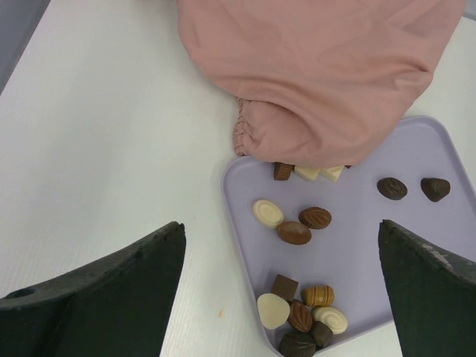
Say someone nudges the pink cloth @ 324,63 straight toward the middle of the picture. Would it slide left or right?
Answer: left
Turning the photo upside down by flipping it top to bottom, on which side would the lilac tray @ 337,261 appear, left or right?
Answer: right
